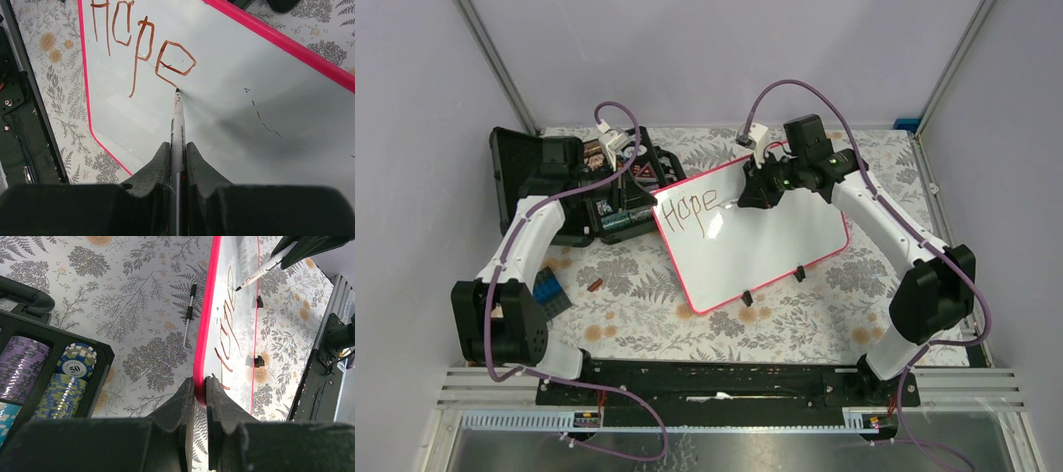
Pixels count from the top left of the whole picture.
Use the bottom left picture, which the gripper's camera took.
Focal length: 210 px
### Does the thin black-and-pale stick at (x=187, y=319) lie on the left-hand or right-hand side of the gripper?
Left.

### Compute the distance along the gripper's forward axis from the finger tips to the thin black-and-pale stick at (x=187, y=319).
23.6 cm.

